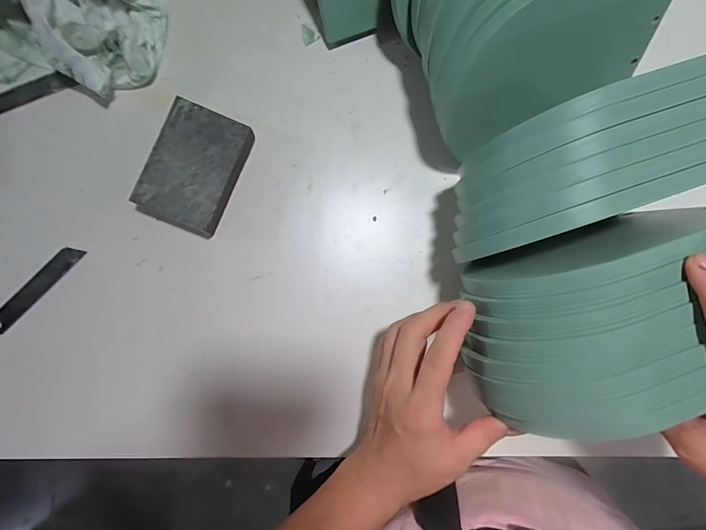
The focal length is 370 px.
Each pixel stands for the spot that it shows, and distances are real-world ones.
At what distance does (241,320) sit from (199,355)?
0.047 metres

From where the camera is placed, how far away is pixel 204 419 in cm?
32.1

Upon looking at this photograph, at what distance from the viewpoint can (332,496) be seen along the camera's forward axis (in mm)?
279

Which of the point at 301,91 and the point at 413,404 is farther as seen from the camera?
the point at 301,91

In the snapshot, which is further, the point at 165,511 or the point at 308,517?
the point at 165,511

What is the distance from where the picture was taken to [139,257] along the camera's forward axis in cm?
33.0

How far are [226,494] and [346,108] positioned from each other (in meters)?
1.291

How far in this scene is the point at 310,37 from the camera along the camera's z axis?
359mm

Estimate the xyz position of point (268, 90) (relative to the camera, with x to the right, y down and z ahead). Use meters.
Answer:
(-0.079, -0.164, 0.352)

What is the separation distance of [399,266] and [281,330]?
125 mm

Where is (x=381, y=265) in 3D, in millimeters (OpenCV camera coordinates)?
(27, 1, 351)

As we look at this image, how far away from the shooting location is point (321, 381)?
0.345 metres

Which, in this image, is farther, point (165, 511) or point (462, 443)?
point (165, 511)

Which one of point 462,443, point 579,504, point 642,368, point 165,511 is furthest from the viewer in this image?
point 165,511

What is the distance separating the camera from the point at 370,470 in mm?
271

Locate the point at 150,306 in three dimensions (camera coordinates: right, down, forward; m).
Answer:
(-0.180, 0.036, 0.331)

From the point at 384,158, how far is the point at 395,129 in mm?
31

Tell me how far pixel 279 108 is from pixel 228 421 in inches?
11.27

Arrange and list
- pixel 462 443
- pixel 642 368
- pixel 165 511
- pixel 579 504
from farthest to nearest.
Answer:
pixel 165 511, pixel 579 504, pixel 462 443, pixel 642 368

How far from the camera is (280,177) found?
1.150ft

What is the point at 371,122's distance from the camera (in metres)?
0.359

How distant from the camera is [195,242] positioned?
339mm

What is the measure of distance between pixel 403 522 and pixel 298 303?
0.197m
